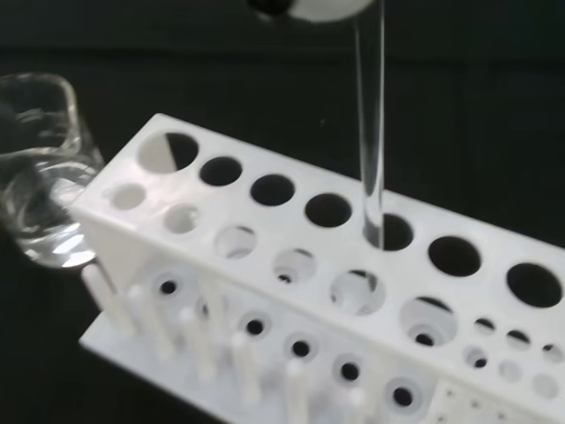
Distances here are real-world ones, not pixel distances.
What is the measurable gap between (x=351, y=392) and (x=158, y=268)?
119 millimetres

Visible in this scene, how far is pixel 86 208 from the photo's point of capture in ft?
0.820

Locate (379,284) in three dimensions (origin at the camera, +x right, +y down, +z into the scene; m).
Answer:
(0.038, 0.030, 0.221)

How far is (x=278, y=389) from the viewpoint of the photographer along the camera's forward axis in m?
0.273

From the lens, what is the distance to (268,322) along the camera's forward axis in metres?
0.294

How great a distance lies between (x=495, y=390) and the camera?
19.0 cm

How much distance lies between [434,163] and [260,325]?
0.549ft

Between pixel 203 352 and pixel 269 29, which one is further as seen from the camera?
pixel 269 29

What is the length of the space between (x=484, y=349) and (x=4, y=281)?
27.8 cm

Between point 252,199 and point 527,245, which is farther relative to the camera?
point 252,199

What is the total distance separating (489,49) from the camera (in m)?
0.442

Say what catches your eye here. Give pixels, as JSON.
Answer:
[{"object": "glass rod", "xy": [370, 132]}]

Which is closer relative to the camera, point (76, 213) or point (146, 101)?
point (76, 213)

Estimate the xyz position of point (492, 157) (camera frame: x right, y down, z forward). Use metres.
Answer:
(0.142, -0.038, 0.372)

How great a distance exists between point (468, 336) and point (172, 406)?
0.157m

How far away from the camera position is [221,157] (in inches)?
10.53

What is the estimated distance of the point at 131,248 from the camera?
0.270 m

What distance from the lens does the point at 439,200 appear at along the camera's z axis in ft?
1.155
